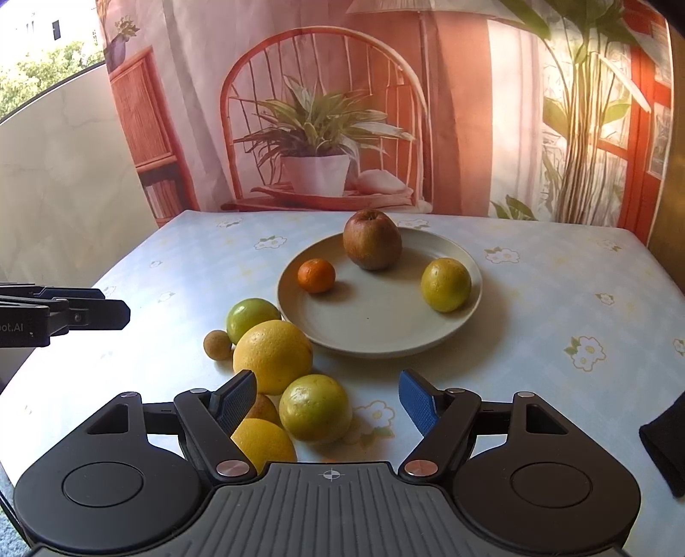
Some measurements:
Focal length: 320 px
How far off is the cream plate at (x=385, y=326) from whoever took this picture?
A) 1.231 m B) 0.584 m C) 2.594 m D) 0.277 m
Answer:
D
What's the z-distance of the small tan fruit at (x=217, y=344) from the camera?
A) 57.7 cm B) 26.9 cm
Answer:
B
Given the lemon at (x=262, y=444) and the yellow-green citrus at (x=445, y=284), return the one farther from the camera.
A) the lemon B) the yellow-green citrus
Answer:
B
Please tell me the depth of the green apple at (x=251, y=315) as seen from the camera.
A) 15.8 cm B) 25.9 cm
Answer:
B
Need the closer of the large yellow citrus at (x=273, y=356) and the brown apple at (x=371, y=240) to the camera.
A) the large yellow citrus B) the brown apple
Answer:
A
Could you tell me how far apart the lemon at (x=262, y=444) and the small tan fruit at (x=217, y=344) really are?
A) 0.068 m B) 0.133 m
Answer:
B
